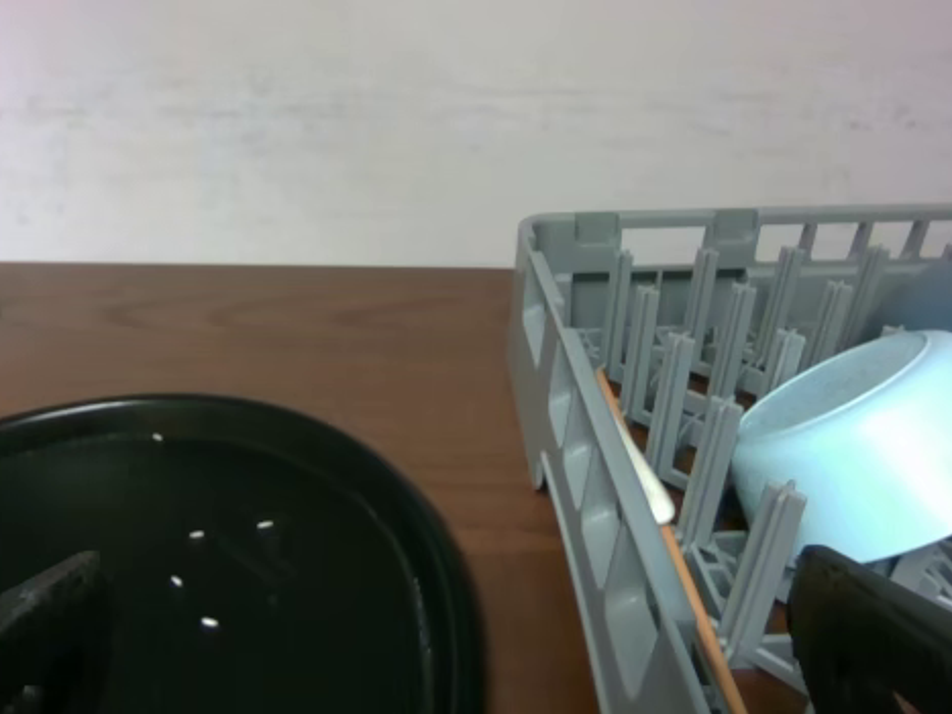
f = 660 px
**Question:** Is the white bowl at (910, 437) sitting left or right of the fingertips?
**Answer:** Right.

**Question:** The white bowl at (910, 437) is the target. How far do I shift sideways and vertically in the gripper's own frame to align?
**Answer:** 0.154 m to the right, 0.044 m down.

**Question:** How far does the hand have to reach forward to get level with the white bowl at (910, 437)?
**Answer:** 0.121 m.

